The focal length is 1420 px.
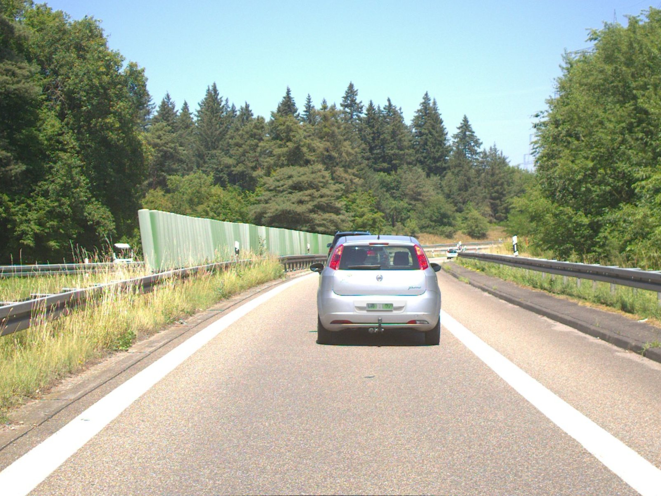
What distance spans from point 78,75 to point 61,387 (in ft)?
203

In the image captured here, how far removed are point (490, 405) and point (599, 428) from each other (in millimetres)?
1554

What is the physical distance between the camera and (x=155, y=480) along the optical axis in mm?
8722

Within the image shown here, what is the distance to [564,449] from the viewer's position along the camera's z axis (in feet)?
33.1

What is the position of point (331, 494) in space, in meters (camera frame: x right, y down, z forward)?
(0.00, 1.44, 8.30)

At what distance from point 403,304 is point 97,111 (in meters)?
59.2

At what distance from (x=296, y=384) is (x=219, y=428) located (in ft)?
10.5

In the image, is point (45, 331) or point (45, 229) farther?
point (45, 229)

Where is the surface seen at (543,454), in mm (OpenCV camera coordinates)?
(1488, 1431, 9880)

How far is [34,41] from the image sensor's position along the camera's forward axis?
7365 centimetres

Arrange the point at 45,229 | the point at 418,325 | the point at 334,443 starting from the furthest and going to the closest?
the point at 45,229 > the point at 418,325 > the point at 334,443

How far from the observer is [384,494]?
8377 mm

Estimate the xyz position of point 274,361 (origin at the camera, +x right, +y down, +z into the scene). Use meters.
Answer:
(-0.66, 1.33, 16.74)

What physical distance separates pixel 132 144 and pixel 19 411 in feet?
207

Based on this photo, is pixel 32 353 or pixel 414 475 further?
pixel 32 353

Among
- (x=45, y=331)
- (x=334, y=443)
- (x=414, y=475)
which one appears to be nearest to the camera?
(x=414, y=475)

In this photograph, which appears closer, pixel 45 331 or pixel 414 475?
pixel 414 475

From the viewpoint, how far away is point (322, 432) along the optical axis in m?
10.8

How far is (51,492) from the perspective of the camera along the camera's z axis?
8286 millimetres

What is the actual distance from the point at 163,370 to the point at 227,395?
2411 millimetres

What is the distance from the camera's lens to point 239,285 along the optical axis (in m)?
33.5

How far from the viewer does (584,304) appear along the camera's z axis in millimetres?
27996

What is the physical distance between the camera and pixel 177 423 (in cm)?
1123
